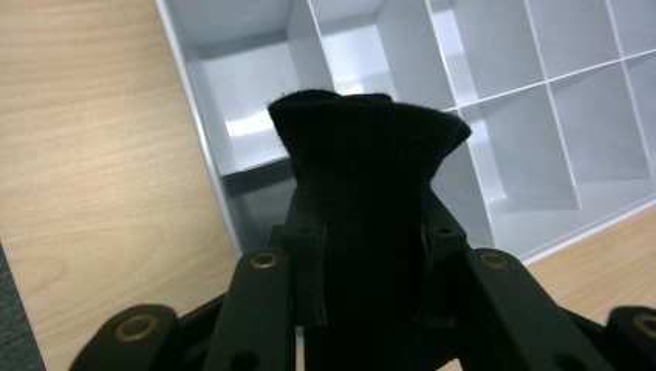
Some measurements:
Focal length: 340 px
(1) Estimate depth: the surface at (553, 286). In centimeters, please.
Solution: 25.7 cm
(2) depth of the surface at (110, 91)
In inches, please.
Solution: 7.0 in
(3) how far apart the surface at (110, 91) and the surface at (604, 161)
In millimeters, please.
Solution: 315 mm
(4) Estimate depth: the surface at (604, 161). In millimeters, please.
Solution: 232 mm
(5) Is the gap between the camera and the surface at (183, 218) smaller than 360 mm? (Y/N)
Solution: Y
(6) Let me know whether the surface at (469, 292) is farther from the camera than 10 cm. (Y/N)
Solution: N
